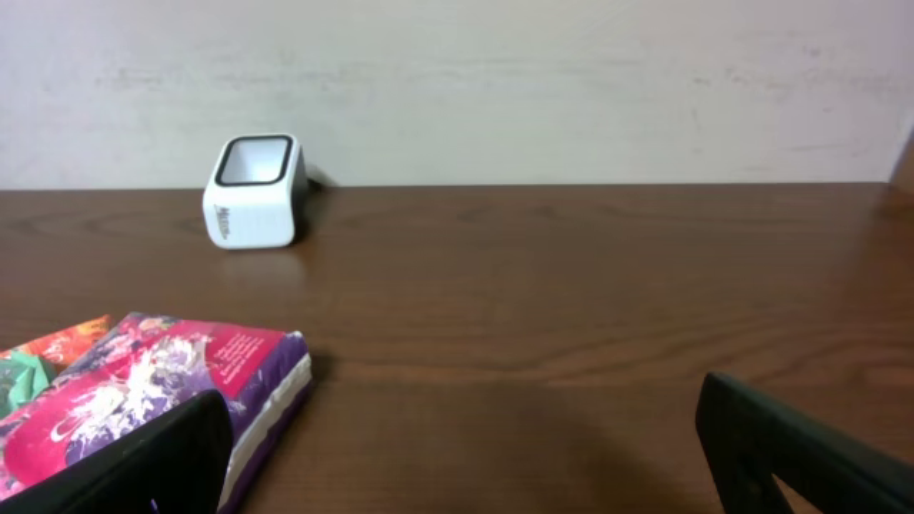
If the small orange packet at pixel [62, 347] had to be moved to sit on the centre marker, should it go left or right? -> Right.
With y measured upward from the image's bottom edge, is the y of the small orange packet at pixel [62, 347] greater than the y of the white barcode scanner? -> No.
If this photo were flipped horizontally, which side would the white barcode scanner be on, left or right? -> Right.
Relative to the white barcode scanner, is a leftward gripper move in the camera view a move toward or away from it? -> Toward.
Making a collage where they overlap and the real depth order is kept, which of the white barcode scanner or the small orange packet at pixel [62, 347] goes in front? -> The small orange packet.
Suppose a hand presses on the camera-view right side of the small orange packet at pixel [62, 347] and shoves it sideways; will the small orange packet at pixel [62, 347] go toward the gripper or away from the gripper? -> Away from the gripper.
